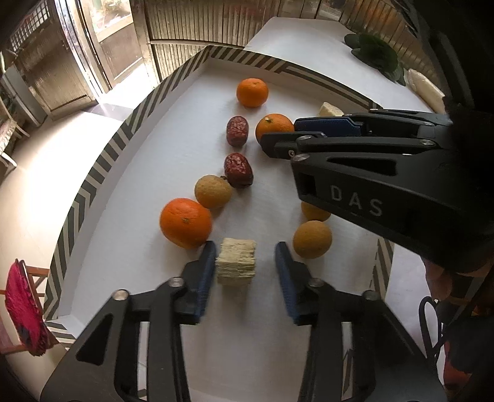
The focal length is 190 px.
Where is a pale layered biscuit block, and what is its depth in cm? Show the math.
Location: (236, 261)
Edges: (216, 262), (255, 263)
Size in the image = sqrt((255 - 216)**2 + (263 - 262)**2) = 39 px
Real size ~ 2.1 cm
Distance from the camera = focal length * real size / size in the image = 190 * 2.1 / 39 = 10.2 cm
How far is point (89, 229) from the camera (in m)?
0.115
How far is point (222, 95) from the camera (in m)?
0.180
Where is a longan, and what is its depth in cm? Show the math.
Location: (213, 191)
Edges: (199, 179), (225, 204)
Size in the image = sqrt((225 - 199)**2 + (204 - 179)**2) = 36 px
Real size ~ 2.5 cm
Distance from the camera = focal length * real size / size in the image = 190 * 2.5 / 36 = 13.2 cm
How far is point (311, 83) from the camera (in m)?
0.178
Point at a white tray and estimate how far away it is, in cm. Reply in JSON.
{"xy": [102, 173], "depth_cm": 11.6}
